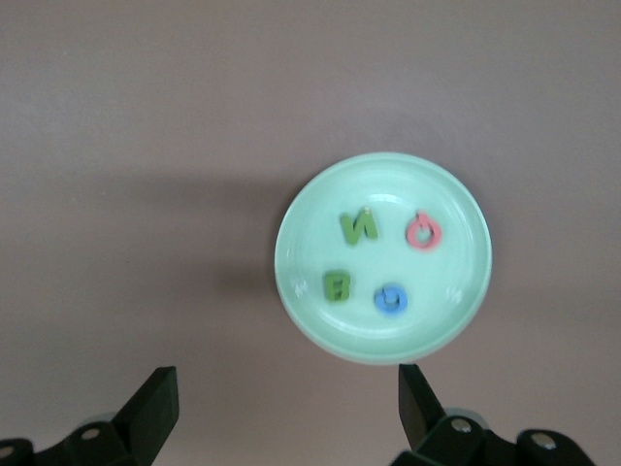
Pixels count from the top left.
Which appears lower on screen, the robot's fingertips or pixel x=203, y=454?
Pixel x=203, y=454.
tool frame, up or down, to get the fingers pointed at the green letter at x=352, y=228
Up.
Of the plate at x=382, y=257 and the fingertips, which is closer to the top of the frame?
The plate at x=382, y=257.
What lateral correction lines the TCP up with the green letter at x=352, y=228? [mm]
Right by 51 mm.
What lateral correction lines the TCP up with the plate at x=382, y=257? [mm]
Right by 80 mm.
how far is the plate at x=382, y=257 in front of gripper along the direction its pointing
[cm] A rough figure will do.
20 cm.
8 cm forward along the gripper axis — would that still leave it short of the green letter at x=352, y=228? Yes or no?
Yes.
